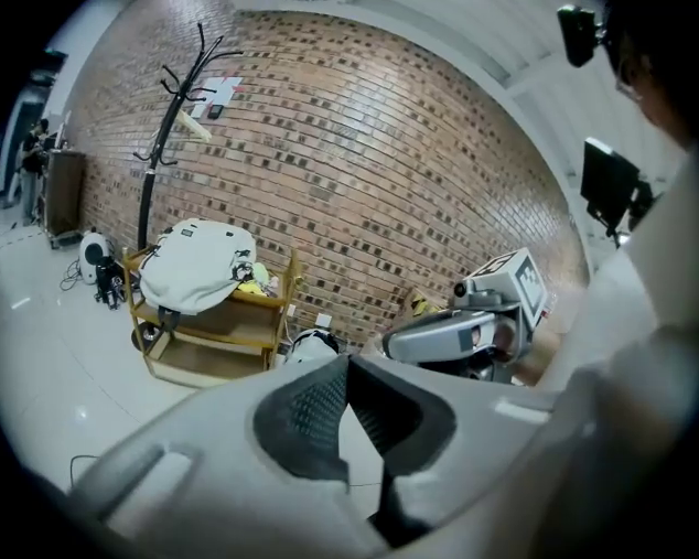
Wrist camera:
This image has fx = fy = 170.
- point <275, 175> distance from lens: 29.7 inches
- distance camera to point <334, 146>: 28.7 inches
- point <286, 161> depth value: 28.9 inches
